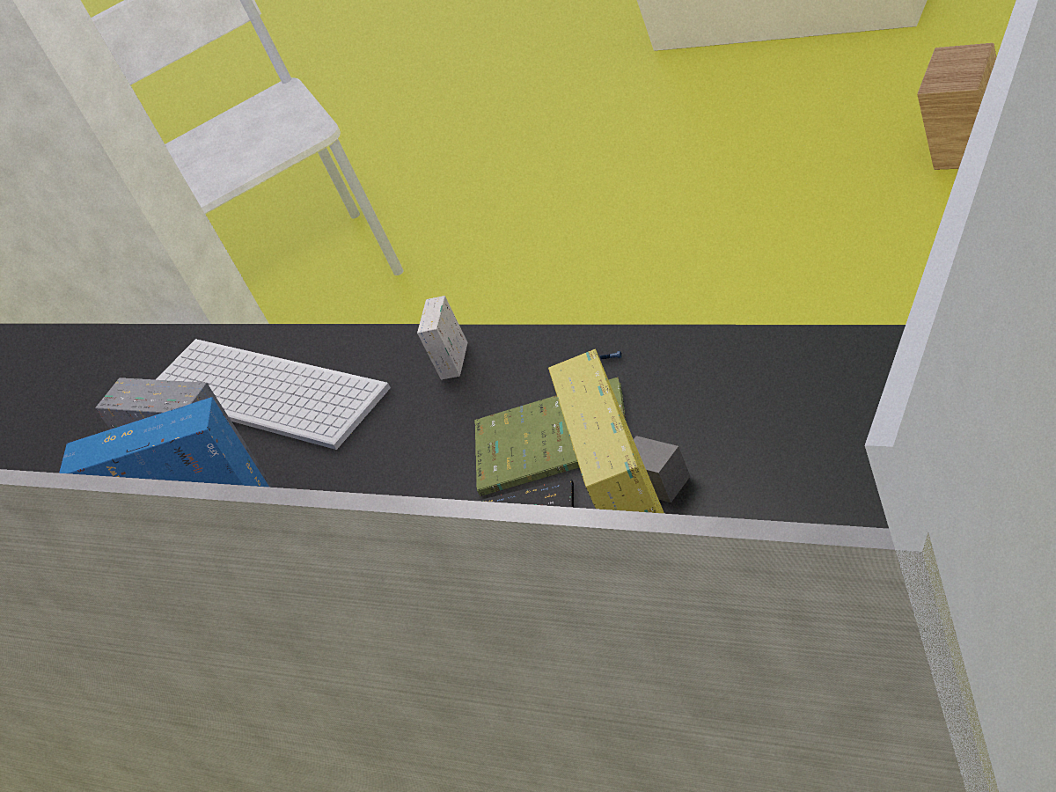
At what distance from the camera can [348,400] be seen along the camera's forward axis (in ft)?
7.55

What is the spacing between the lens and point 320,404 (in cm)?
231.8

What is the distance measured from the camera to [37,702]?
80.19 inches

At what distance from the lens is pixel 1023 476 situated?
1.43m

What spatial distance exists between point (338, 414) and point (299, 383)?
0.405 feet

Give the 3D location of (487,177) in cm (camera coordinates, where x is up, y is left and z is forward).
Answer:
(61.2, 11.4, 445.7)

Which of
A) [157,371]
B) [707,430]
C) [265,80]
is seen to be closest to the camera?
[707,430]

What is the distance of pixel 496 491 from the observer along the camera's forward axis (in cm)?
207.2

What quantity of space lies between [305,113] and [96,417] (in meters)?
1.74

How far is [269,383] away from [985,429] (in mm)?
1333

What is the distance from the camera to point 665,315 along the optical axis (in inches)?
146.58

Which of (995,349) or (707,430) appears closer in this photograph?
(995,349)

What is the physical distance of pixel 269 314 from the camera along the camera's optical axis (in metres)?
4.32

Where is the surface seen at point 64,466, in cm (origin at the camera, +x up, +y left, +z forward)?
(-8.5, 55.7, 191.3)

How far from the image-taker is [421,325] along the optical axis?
7.360 feet

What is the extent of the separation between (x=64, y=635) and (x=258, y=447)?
53.0 centimetres

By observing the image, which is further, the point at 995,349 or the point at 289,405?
the point at 289,405
